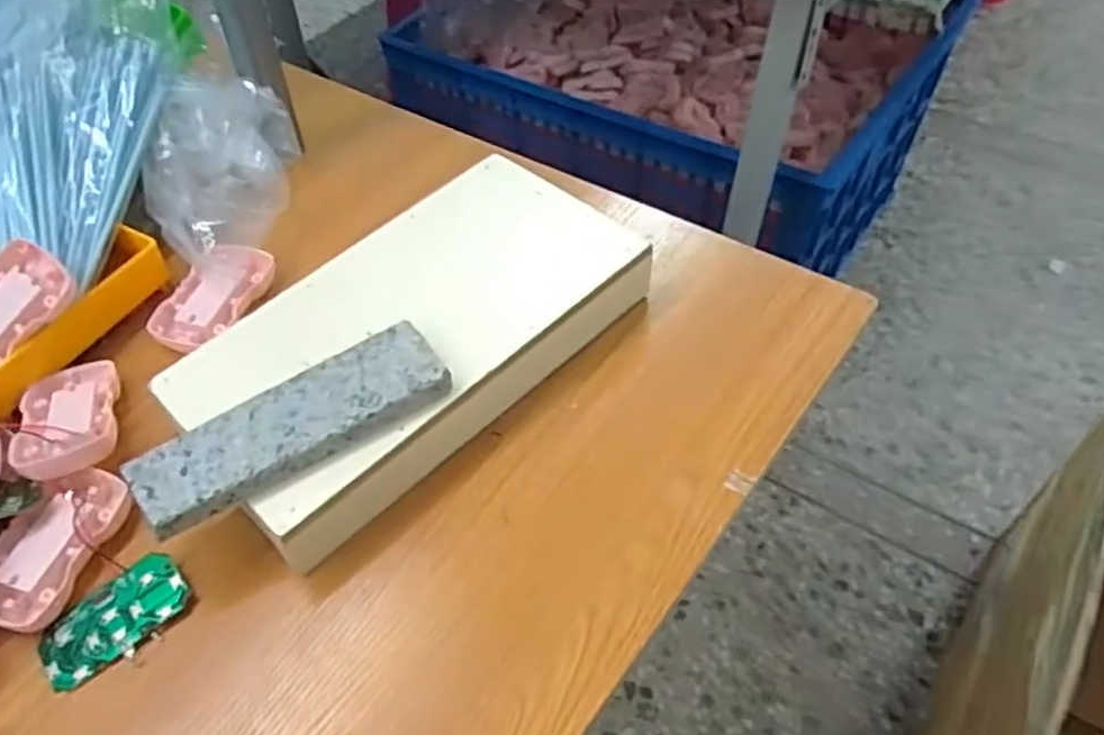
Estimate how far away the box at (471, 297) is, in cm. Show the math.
Endpoints: (249, 518), (617, 221)
Real size ≈ 27.7 cm
Apparent size = √((617 - 249)² + (518 - 221)²) = 473 px
Focal length ≈ 800 px
Depth = focal length × real size / apparent size = 800 × 27.7 / 473 = 46.8 cm
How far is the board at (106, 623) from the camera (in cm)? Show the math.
Endpoints: (43, 671), (184, 574)
Real size ≈ 8.5 cm
Apparent size = √((184 - 43)² + (671 - 574)²) = 171 px
Depth = focal length × real size / apparent size = 800 × 8.5 / 171 = 39.8 cm
